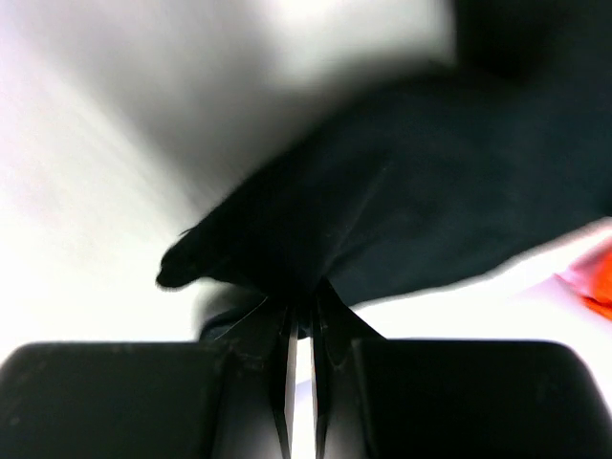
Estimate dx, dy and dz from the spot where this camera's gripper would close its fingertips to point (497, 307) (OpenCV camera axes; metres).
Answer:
(0.265, 0.087, 0.359)

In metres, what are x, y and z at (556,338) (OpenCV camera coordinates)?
(0.337, 0.148, 0.496)

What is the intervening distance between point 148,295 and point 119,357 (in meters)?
0.140

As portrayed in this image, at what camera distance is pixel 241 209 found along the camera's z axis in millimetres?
126

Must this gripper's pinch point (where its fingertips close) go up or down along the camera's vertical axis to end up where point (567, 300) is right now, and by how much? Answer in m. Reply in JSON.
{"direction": "down", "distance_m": 0.080}

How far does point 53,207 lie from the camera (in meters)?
0.102

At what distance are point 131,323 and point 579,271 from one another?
1.721ft

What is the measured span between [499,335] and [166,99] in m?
0.536

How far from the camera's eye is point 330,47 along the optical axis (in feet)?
0.307

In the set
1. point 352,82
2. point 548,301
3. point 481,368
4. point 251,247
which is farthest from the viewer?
point 548,301

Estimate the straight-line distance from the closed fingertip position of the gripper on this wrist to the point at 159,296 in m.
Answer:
0.067

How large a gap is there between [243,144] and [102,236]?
54 mm

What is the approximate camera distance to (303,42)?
89mm

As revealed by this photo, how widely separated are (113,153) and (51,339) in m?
0.116

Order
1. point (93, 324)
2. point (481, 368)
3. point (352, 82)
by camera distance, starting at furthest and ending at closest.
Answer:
point (93, 324) > point (352, 82) > point (481, 368)

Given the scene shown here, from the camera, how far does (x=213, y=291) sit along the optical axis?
17.9 centimetres

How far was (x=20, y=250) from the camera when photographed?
111 millimetres

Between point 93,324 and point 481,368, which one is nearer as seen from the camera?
point 481,368

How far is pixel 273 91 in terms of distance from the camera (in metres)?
0.097

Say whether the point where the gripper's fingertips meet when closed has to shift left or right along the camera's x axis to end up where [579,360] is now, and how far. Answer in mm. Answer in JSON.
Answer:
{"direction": "right", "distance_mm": 24}

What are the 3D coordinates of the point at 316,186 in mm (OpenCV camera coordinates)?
(5, -14, 130)

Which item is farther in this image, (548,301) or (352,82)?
(548,301)

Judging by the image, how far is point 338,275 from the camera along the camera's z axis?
190mm

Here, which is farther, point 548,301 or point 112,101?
point 548,301

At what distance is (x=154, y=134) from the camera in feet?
0.308

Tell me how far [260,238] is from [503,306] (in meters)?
0.488

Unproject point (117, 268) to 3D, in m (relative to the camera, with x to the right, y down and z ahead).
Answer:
(-0.068, 0.015, 0.136)
